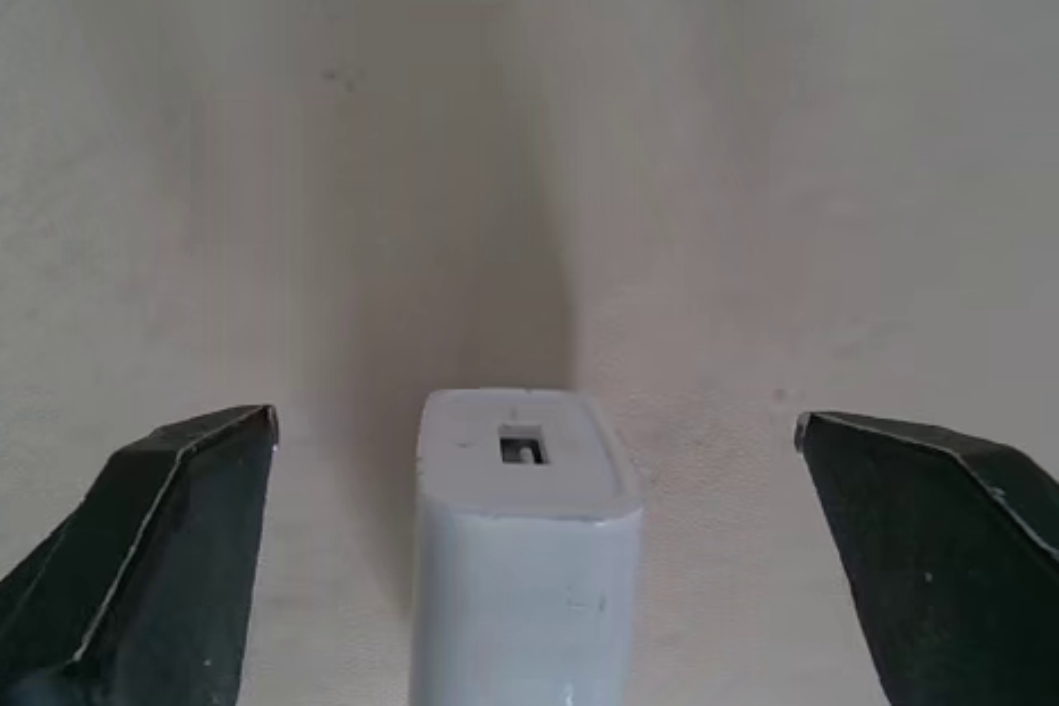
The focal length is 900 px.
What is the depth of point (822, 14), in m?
0.113
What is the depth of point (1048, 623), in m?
0.066
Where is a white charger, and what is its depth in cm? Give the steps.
Location: (528, 555)
Opposite edges: (415, 625), (629, 633)
Apparent span = √((629 - 415)² + (633 - 625)²) = 214 px
Actual span ≈ 2.3 cm
Depth = focal length · actual span / apparent span = 900 · 2.3 / 214 = 9.7 cm
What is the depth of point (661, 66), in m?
0.114
